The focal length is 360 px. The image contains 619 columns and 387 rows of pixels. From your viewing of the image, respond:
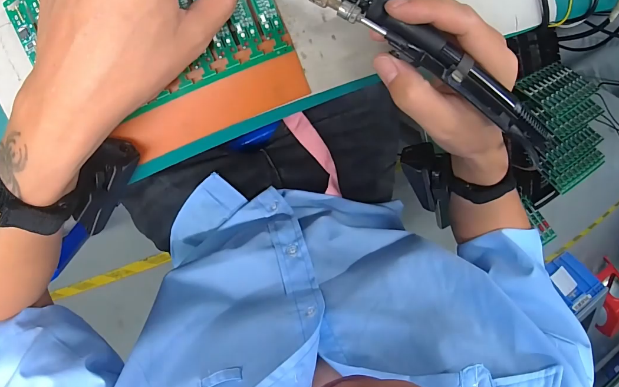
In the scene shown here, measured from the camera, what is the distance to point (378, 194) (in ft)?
1.773

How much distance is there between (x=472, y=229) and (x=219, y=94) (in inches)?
11.38

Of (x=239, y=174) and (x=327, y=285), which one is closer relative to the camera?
(x=327, y=285)

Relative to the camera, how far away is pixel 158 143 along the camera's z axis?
0.779 ft

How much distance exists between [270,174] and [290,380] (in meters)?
0.309

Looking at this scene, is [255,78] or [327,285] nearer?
[255,78]

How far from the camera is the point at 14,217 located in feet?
0.486

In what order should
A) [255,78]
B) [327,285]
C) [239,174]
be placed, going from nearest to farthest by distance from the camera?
1. [255,78]
2. [327,285]
3. [239,174]

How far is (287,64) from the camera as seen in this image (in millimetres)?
238

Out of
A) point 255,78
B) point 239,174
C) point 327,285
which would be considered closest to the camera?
point 255,78

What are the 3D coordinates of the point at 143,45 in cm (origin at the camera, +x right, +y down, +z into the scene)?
(-7.2, -6.7, 14.0)

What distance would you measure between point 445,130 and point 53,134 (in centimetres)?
21.5

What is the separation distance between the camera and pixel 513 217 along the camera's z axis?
0.336m

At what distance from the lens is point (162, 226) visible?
0.471 meters

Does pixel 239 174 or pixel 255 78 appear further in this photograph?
pixel 239 174

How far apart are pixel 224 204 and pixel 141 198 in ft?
0.376

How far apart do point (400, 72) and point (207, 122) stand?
0.133 metres

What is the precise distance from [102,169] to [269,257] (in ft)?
0.680

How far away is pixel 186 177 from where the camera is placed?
0.456 metres

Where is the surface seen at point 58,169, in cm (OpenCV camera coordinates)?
(-12.3, -1.2, 14.9)

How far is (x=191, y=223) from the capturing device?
1.524 feet

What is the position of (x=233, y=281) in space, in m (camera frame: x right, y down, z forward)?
(-0.076, 0.091, 0.360)

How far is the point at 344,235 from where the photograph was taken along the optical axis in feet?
1.295
